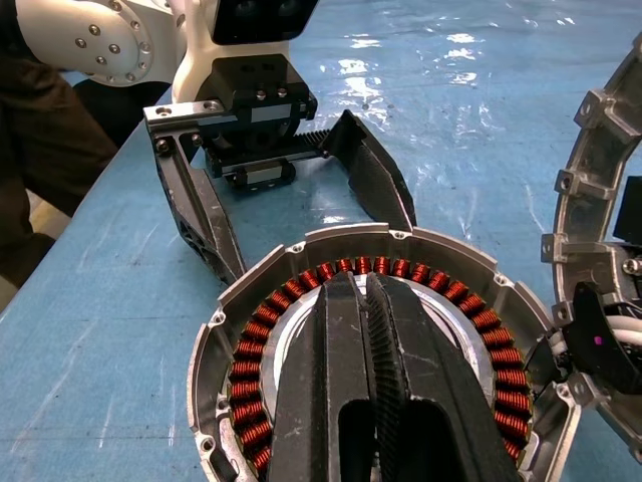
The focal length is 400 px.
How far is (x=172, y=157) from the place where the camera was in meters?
0.155

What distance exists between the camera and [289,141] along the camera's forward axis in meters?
0.204

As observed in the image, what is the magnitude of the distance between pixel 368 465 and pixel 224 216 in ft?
0.353

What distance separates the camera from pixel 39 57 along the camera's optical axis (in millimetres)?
234

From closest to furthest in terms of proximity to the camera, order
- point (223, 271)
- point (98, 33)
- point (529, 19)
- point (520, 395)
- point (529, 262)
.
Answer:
point (520, 395)
point (223, 271)
point (529, 262)
point (98, 33)
point (529, 19)

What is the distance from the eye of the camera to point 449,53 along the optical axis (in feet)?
1.200

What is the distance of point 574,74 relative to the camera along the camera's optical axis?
0.315 m

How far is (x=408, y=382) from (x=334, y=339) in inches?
0.58

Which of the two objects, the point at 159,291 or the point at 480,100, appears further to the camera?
the point at 480,100

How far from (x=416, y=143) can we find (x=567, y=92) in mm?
138

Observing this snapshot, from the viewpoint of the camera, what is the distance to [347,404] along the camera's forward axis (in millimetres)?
59

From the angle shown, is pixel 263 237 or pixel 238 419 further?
pixel 263 237

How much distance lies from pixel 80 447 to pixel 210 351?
0.071 meters

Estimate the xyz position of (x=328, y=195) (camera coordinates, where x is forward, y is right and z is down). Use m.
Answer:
(0.221, 0.007, -0.026)

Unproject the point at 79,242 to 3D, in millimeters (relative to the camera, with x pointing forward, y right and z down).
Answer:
(213, -128, 0)

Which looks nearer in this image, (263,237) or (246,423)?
(246,423)

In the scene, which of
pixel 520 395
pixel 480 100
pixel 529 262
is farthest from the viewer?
pixel 480 100

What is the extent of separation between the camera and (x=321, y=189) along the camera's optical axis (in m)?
0.225

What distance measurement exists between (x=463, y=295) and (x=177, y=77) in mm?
157

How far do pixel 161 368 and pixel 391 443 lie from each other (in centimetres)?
12.0

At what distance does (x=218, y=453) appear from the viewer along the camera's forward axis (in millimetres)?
92

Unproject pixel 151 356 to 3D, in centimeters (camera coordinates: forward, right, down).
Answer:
(15.8, -6.6, 4.6)

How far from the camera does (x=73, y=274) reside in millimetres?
196
